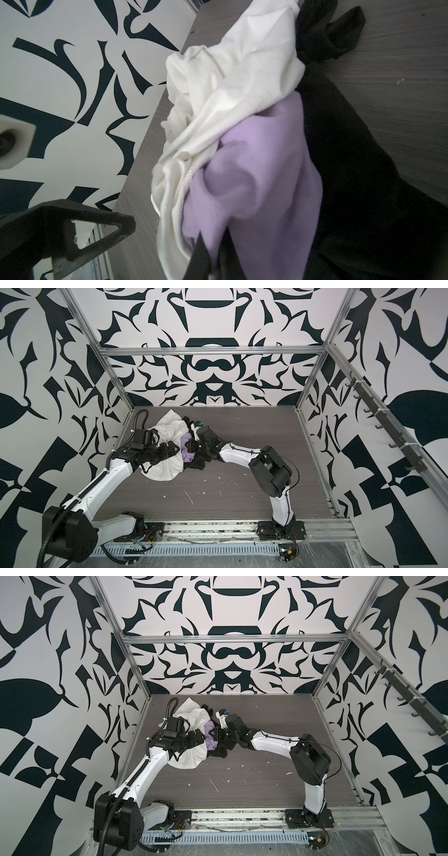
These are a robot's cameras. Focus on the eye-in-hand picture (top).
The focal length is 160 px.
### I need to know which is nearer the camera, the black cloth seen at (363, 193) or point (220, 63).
The black cloth seen at (363, 193) sits closer.

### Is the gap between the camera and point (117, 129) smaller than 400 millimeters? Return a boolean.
False

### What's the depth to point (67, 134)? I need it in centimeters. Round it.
42 centimeters, roughly.

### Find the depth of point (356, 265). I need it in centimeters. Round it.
Roughly 11 centimeters from the viewpoint.

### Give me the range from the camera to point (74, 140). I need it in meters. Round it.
The camera is 0.43 meters from point (74, 140).

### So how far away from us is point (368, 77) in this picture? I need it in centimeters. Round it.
I'd say 17 centimeters.

